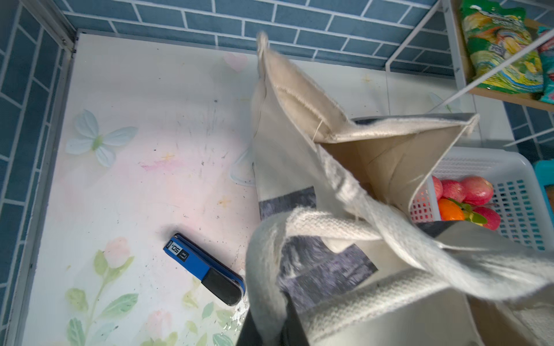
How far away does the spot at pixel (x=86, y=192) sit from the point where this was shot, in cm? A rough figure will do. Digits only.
34
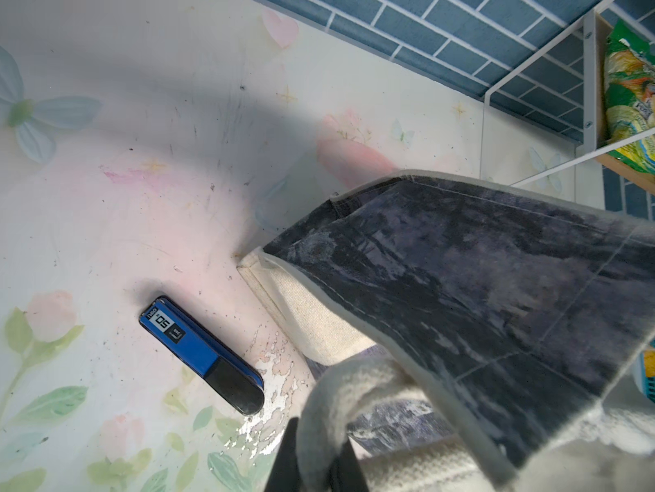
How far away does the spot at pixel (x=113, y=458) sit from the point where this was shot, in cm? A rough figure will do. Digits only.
25
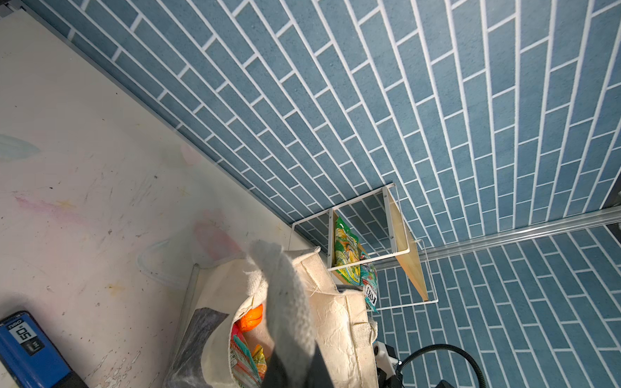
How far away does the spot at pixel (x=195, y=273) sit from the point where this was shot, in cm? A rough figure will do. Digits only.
46
